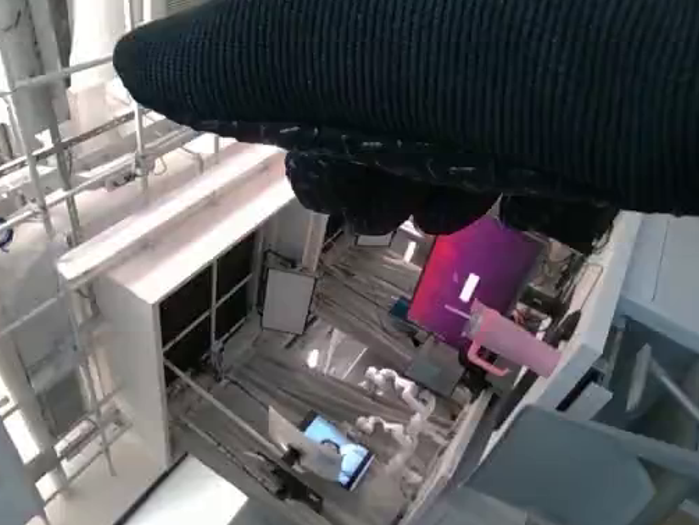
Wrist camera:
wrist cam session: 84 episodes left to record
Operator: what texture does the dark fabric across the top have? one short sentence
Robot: It has a ribbed knit texture with fine parallel lines.
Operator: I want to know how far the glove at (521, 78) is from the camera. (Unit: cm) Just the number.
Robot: 6.2
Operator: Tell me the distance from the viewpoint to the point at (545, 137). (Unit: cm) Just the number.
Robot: 6.3
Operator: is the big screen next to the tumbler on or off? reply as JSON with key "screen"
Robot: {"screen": "on"}
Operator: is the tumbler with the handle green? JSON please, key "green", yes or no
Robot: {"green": "no"}
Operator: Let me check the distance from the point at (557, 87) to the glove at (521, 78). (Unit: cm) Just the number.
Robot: 0.4
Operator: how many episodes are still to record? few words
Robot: 84 episodes
